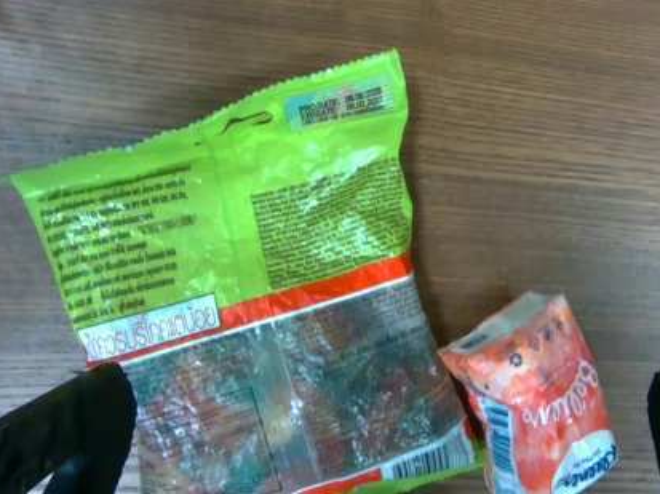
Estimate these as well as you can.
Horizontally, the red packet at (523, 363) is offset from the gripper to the right.
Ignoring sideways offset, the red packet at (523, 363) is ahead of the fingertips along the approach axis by 7.1 centimetres.
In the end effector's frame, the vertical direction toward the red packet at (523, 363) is down.
